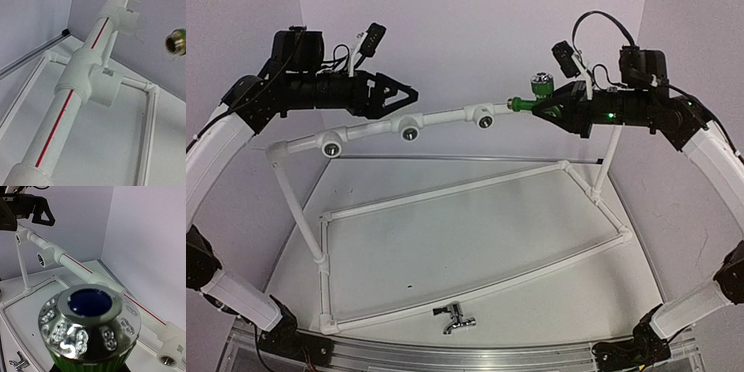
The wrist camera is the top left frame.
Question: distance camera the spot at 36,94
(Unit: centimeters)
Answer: The depth is 73.1 cm.

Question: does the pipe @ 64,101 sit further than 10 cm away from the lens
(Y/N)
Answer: Y

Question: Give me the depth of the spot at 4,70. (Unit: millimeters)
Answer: Its depth is about 788 mm.

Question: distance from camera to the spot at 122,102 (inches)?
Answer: I'd say 30.7 in.

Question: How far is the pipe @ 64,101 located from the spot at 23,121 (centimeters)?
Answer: Roughly 47.5 cm in a straight line.

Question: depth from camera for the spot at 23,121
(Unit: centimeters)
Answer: The camera is 65.8 cm from the spot at 23,121.

